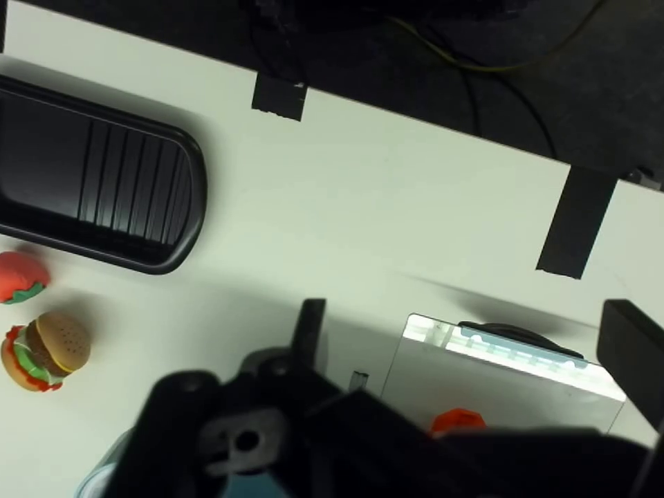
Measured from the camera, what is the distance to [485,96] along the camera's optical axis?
1219 millimetres

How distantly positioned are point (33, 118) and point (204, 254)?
0.212m

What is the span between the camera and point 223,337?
592mm

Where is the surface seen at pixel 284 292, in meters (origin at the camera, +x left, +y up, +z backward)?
(0.052, -0.048, -0.568)

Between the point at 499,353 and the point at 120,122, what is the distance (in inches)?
18.45

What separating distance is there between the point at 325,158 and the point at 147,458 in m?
0.447

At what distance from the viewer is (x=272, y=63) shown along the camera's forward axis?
4.078 ft

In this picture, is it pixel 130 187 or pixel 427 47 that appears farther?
pixel 427 47

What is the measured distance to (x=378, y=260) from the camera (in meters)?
0.548

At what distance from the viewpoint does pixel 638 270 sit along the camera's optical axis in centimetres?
52.9

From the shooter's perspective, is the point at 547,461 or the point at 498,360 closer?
the point at 547,461

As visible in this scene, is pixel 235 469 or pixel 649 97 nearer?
pixel 235 469

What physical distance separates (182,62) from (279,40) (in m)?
0.790

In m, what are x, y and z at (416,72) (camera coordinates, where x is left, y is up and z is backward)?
(-0.206, 0.428, -1.219)

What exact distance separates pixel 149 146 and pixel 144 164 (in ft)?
0.065

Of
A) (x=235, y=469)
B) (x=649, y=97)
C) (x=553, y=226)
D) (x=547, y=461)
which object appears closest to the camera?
(x=547, y=461)

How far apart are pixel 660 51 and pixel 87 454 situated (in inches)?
54.72

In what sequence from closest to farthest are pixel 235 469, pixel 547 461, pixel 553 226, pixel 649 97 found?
pixel 547 461, pixel 235 469, pixel 553 226, pixel 649 97

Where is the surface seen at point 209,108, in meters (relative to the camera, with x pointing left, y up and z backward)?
(0.121, 0.139, -0.513)

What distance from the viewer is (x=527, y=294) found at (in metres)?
0.547

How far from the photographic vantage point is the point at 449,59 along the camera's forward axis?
3.922ft

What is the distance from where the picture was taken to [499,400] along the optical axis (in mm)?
583

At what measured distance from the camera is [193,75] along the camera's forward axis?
50.5 centimetres
